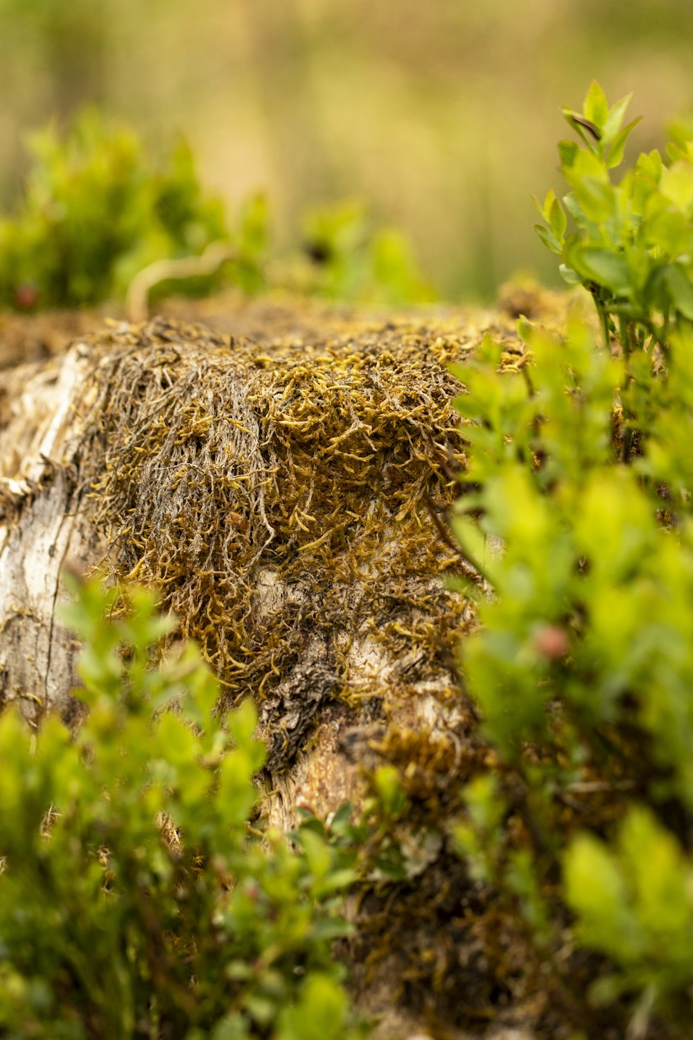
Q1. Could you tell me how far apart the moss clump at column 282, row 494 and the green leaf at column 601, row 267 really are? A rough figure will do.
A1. Roughly 0.13 meters

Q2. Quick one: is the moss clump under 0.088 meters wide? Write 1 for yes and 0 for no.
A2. 0

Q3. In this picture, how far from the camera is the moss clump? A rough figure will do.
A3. Roughly 0.33 meters

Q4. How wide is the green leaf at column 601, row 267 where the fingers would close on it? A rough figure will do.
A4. Roughly 0.01 meters

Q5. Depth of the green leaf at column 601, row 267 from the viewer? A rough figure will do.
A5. Roughly 0.27 meters

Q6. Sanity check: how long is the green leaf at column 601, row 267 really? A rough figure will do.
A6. Roughly 0.02 meters

